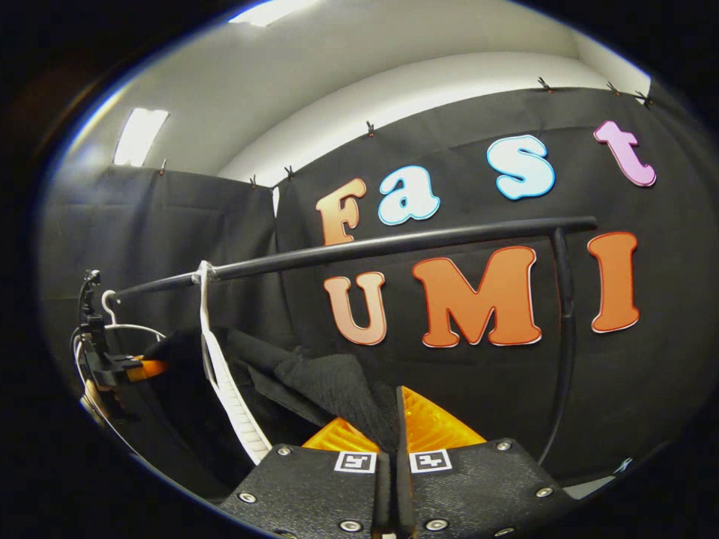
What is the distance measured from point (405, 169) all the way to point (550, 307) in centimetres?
72.9

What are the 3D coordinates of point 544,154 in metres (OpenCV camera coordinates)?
(0.551, -0.414, 0.484)

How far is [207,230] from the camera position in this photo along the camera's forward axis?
100.2cm

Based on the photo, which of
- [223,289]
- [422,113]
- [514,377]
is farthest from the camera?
[223,289]

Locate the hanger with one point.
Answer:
(225, 378)

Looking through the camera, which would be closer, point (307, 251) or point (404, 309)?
point (307, 251)

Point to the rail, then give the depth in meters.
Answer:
(393, 242), 0.205 meters

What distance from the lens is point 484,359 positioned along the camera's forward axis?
58.4 cm

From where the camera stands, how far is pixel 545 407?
1.443 ft

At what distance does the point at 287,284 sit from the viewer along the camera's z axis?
3.992ft

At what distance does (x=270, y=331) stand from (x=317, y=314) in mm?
281

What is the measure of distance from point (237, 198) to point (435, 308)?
1.228 m

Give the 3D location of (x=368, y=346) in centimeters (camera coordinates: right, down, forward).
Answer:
(3.0, 33.1, 85.7)

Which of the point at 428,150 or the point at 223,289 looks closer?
the point at 428,150

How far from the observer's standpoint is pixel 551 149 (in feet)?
1.534

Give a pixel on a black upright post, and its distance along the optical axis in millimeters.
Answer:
(565, 337), 160 millimeters

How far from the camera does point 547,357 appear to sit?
46.8cm

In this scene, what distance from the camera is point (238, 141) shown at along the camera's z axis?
2404 mm

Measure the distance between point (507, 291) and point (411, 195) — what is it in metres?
0.491

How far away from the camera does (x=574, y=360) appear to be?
152 mm
